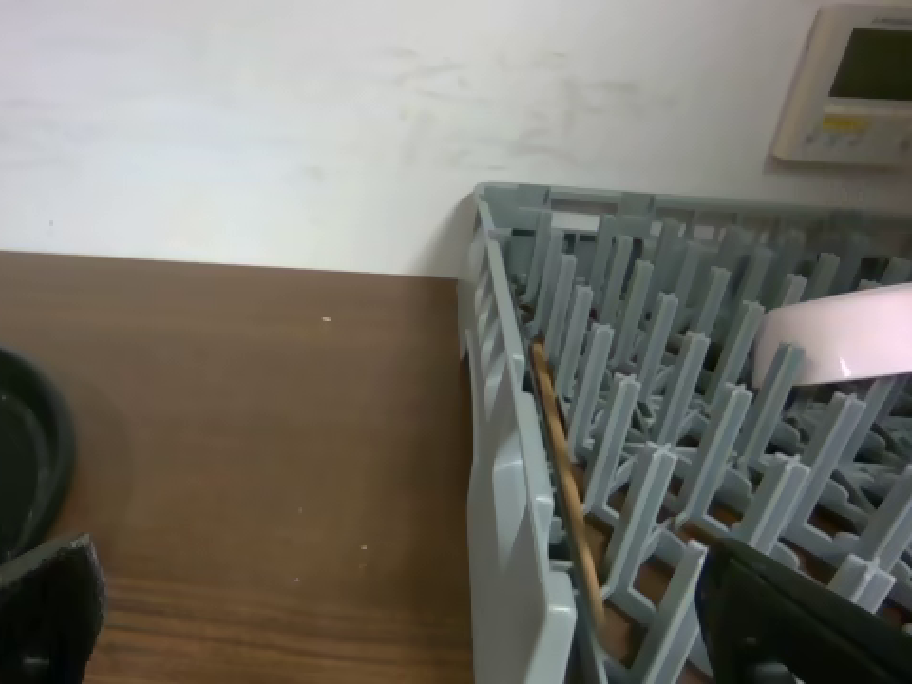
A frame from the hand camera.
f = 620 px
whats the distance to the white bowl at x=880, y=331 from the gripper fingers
Around 35.9 cm to the white bowl at x=880, y=331.

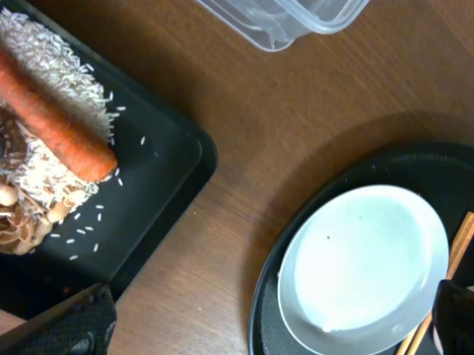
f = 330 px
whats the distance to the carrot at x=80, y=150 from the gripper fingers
Around 19.6 cm to the carrot at x=80, y=150.

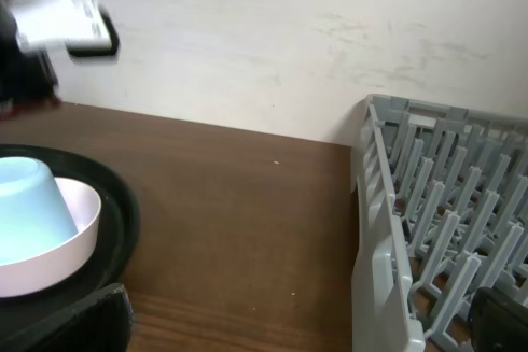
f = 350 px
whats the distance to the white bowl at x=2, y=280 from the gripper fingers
Around 27.8 cm to the white bowl at x=2, y=280.

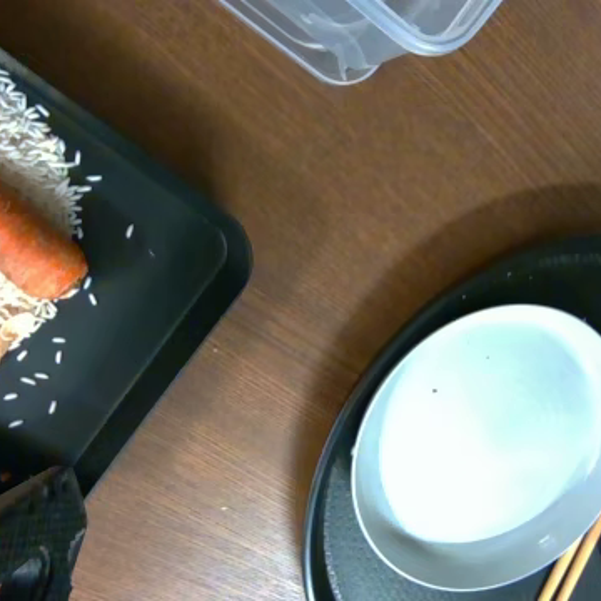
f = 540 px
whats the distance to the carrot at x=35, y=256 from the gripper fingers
Around 19.4 cm to the carrot at x=35, y=256.

